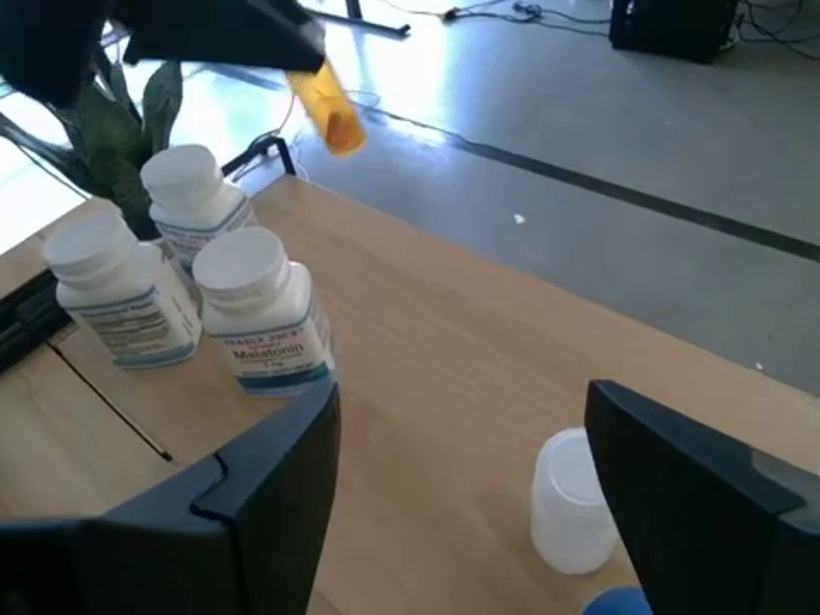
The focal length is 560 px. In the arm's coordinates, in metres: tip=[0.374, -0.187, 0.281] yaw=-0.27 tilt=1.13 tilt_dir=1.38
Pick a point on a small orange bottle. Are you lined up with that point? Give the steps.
Small orange bottle: at (327, 103)
Going straight down, the gripper lands at: (506, 611)
Gap right in the picture ≈ -0.062 m
Gap up in the picture ≈ 0.201 m
Picture right, in the arm's axes = (cos(yaw), sin(yaw)) = (cos(-0.27), sin(-0.27)) = (0.964, -0.267)
Picture up, in the arm's axes = (-sin(yaw), cos(yaw)) = (0.267, 0.964)
Move = gap right × picture right + gap up × picture up = -0.062 × (0.964, -0.267) + 0.201 × (0.267, 0.964) = (-0.006, 0.210) m
New position = tip + move = (0.374, -0.187) + (-0.006, 0.210) = (0.368, 0.023) m
Length of the move = √((-0.006)² + 0.210²) = 0.210 m
Lined up (within 0.02 m)? 0.210 ≥ 0.02, so no
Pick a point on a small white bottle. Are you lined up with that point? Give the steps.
Small white bottle: at (571, 503)
Going straight down, the gripper lands at: (506, 611)
Gap right in the picture ≈ 0.024 m
Gap up in the picture ≈ 0.014 m
Picture right, in the arm's axes = (cos(yaw), sin(yaw)) = (cos(-0.27), sin(-0.27)) = (0.964, -0.267)
Picture up, in the arm's axes = (-sin(yaw), cos(yaw)) = (0.267, 0.964)
Move = gap right × picture right + gap up × picture up = 0.024 × (0.964, -0.267) + 0.014 × (0.267, 0.964) = (0.027, 0.007) m
New position = tip + move = (0.374, -0.187) + (0.027, 0.007) = (0.401, -0.180) m
Length of the move = √(0.027² + 0.007²) = 0.028 m
Lined up (within 0.02 m)? 0.028 ≥ 0.02, so no
